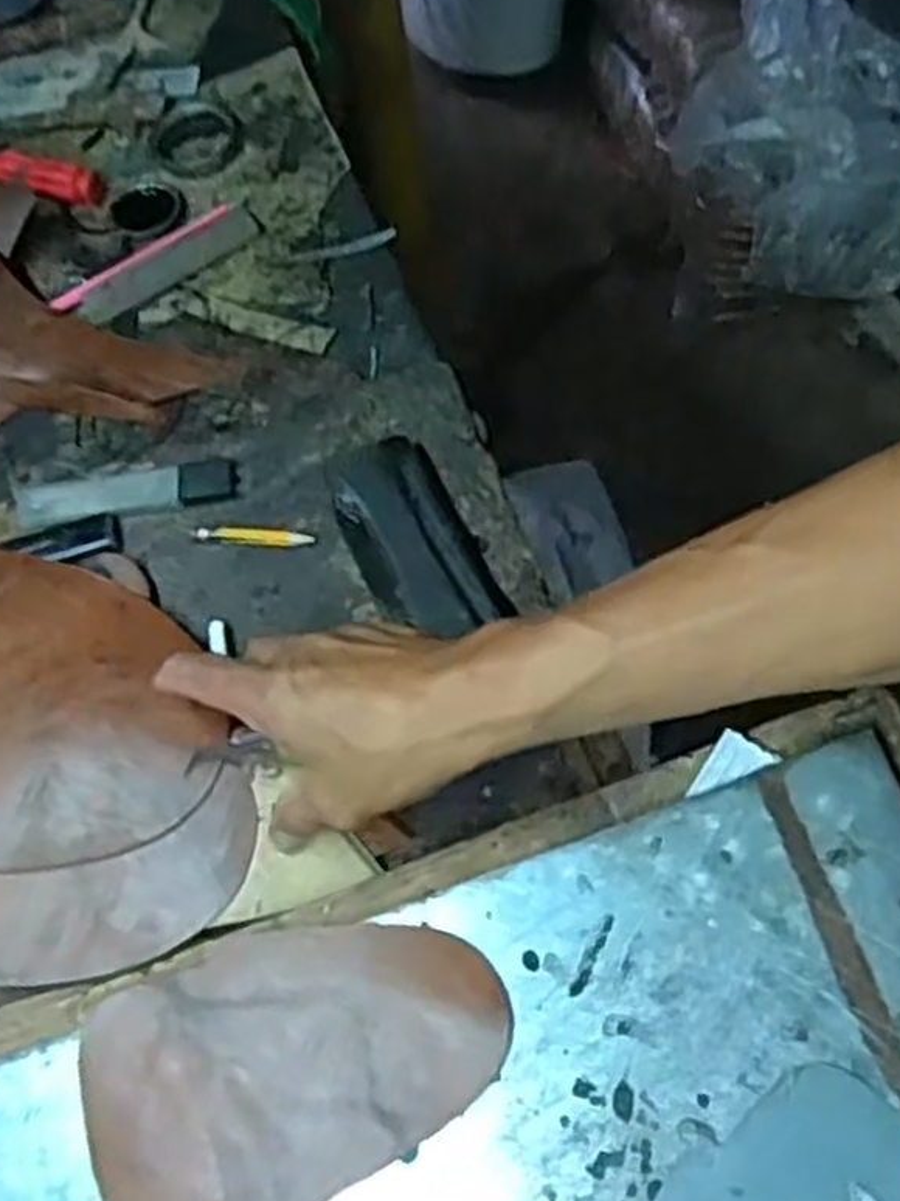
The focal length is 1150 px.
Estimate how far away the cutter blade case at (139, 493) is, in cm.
58.9
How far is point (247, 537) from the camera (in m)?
0.573
